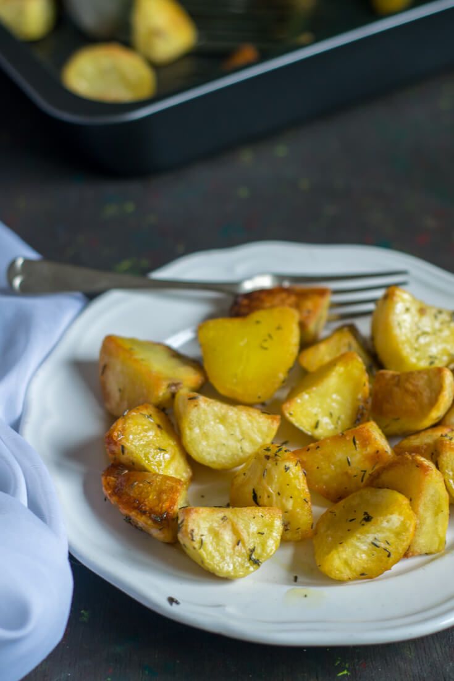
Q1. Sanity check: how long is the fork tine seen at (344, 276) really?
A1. Approximately 6.3 cm

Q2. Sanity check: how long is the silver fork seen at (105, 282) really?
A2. Approximately 19.2 cm

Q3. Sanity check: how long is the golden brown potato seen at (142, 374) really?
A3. Approximately 4.5 cm

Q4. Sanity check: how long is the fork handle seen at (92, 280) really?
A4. Approximately 10.9 cm

